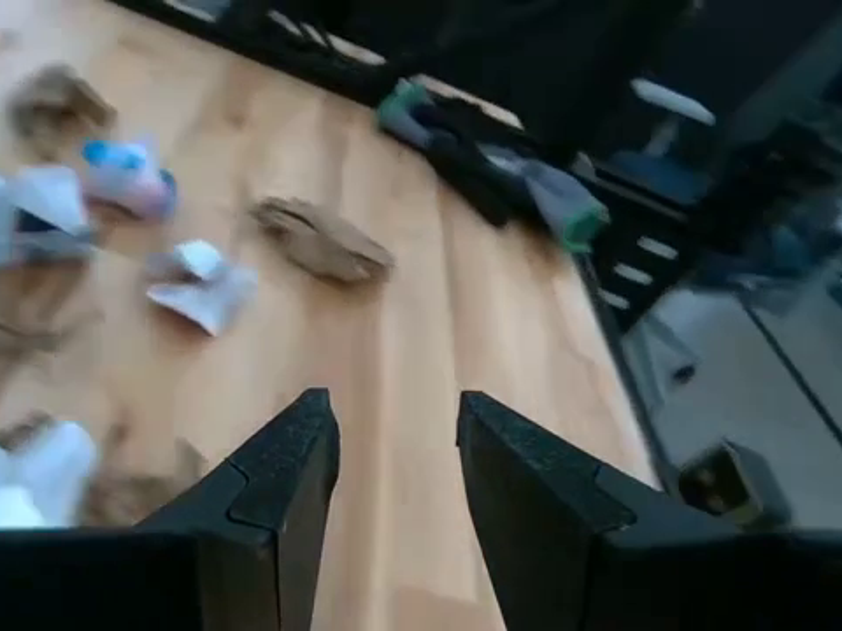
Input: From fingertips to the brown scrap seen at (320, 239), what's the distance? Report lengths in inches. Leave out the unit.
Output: 10.5
